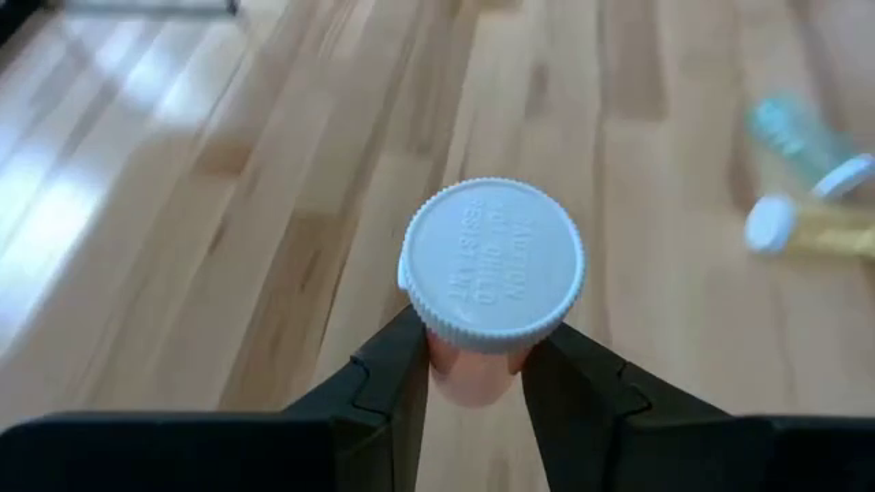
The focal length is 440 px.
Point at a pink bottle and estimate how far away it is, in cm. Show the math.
Location: (494, 260)
Edges: (409, 224), (546, 335)
Size in the image = sqrt((546 - 409)**2 + (335 - 224)**2) = 176 px
Physical size ~ 2.8 cm
Depth = focal length * physical size / size in the image = 440 * 2.8 / 176 = 7.0 cm
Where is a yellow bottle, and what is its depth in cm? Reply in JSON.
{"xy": [788, 227], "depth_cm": 21.2}
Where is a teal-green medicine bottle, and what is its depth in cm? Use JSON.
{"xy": [830, 166], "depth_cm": 22.8}
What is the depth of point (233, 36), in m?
0.357
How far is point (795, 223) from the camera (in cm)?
23.1
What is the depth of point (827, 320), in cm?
20.7
